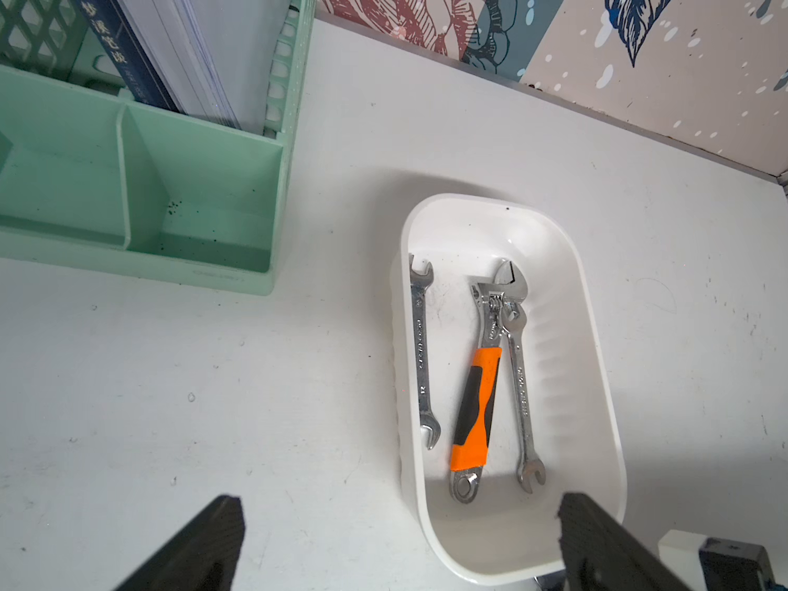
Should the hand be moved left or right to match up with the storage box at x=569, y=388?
right
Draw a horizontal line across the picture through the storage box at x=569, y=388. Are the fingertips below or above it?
below
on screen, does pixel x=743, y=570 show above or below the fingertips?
below
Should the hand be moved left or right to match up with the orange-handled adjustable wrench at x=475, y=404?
right
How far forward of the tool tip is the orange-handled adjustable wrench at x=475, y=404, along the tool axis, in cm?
16.7cm
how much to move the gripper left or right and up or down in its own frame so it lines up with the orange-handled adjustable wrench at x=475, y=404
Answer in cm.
6.0cm right / 11.2cm down
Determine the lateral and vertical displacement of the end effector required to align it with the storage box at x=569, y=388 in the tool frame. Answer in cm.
14.0cm right / 10.3cm down
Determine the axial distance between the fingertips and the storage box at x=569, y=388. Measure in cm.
17.4cm
